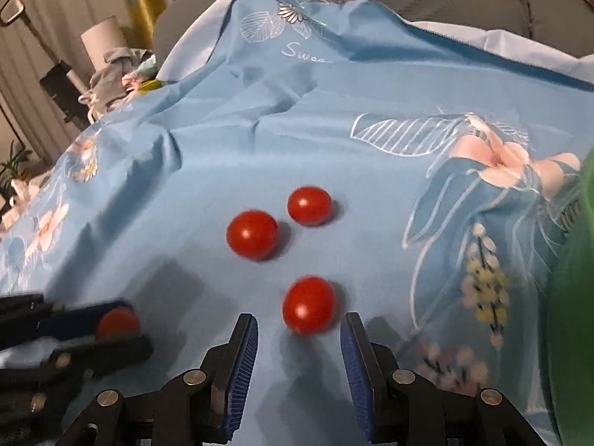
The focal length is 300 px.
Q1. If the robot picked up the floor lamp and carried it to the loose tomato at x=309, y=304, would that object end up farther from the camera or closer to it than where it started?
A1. Closer.

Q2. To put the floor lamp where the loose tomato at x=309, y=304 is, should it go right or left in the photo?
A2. Right.

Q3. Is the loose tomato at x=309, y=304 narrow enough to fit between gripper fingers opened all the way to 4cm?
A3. Yes.

